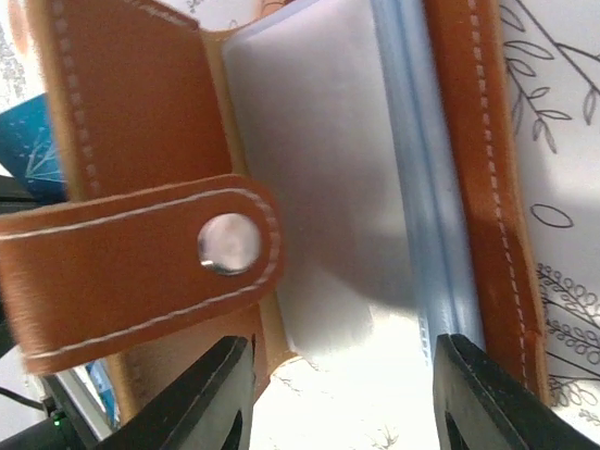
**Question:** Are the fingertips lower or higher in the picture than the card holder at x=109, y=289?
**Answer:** Lower

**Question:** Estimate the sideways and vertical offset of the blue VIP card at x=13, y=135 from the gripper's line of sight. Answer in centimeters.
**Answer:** Left 8.6 centimeters and up 3.4 centimeters

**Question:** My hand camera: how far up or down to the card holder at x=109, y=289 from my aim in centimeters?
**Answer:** Up 2.8 centimeters

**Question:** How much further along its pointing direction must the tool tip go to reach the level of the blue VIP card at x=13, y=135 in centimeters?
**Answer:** About 3.9 centimeters

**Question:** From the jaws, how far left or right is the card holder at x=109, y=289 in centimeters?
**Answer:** Left 3.6 centimeters

